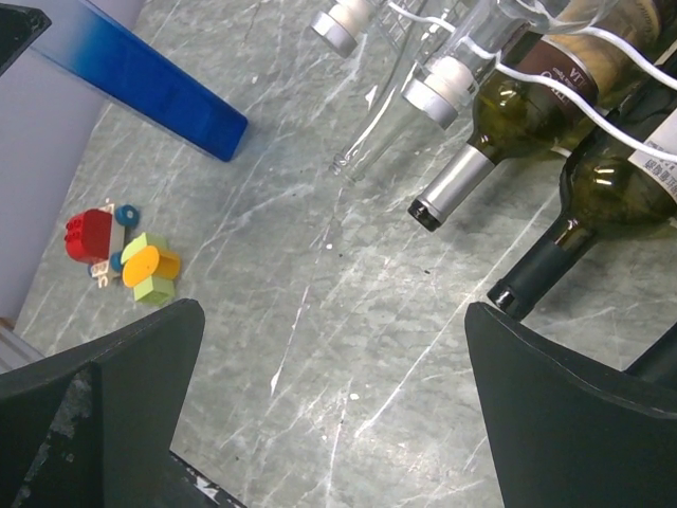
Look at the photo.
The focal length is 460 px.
For this image, is the camera closer to pixel x=530, y=188 or not, when compared with pixel x=601, y=357?
Answer:
no
Checking: how far is pixel x=360, y=219 from my camera right now? [millimetres]
Answer:
approximately 441 mm
When you look at this picture and think about how far things are from the camera, which would you say is nearer, pixel x=331, y=107 or pixel x=24, y=127?
Answer:
pixel x=331, y=107
